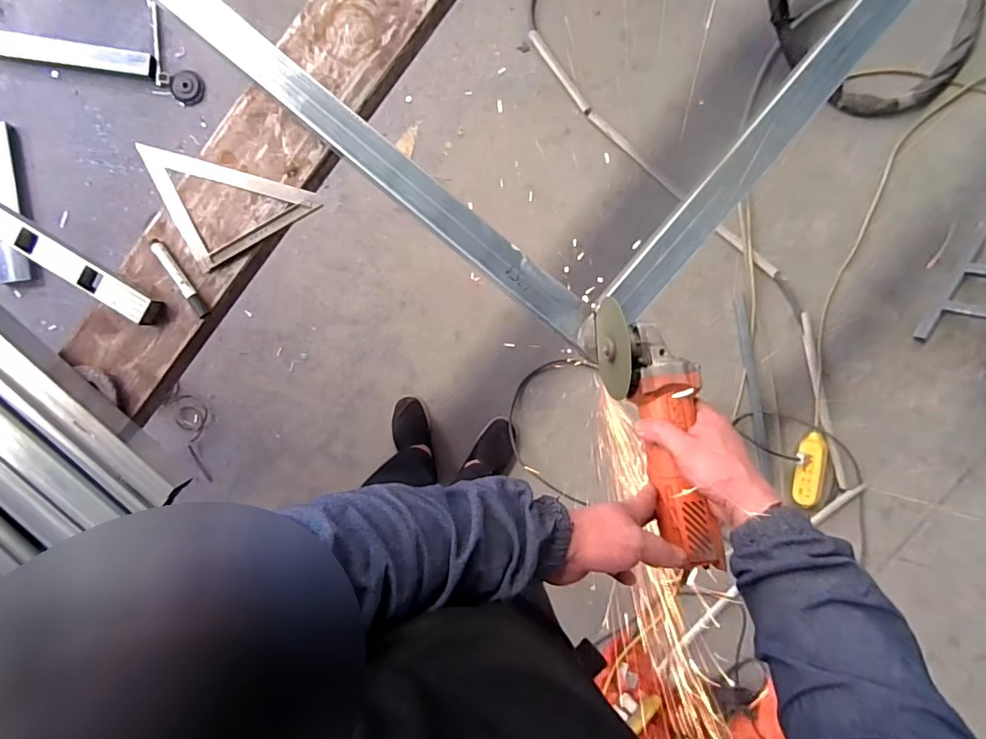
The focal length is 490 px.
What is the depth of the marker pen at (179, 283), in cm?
68.1
